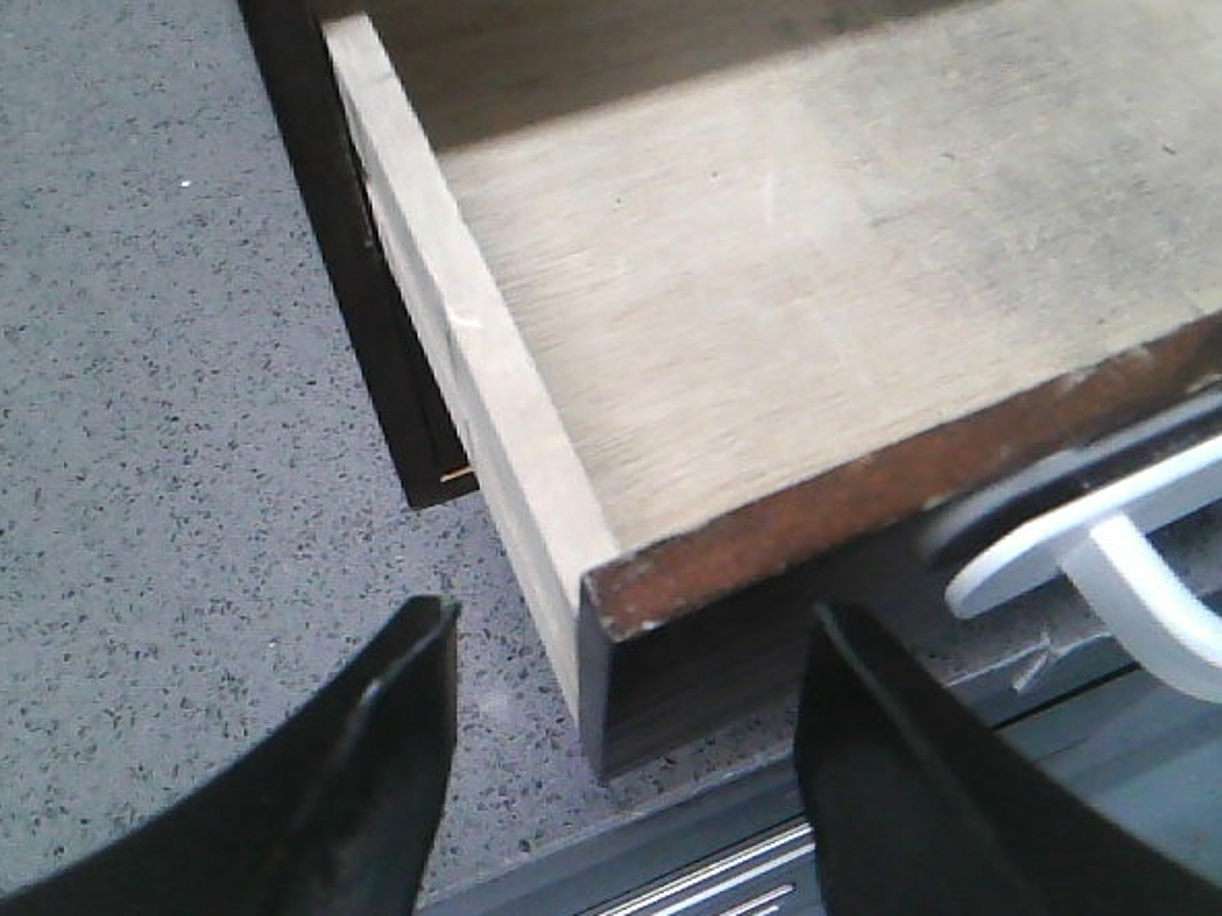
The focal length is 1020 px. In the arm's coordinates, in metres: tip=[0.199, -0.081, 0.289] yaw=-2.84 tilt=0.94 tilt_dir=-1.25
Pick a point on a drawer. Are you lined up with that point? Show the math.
Drawer: pixel (786, 236)
Going straight down, the gripper lands at: (634, 675)
Error right in the picture ≈ 0.035 m
Error up in the picture ≈ 0.126 m
Picture right, in the arm's axes = (cos(yaw), sin(yaw)) = (cos(-2.84), sin(-2.84)) = (-0.955, -0.297)
Picture up, in the arm's axes = (-sin(yaw), cos(yaw)) = (0.297, -0.955)
Move = error right × picture right + error up × picture up = 0.035 × (-0.955, -0.297) + 0.126 × (0.297, -0.955) = (0.004, -0.131) m
Target = tip + move = (0.199, -0.081) + (0.004, -0.131) = (0.203, -0.212) m
Distance to move = √(0.004² + (-0.131)²) = 0.131 m
Lined up (within 0.02 m)? 0.131 ≥ 0.02, so no
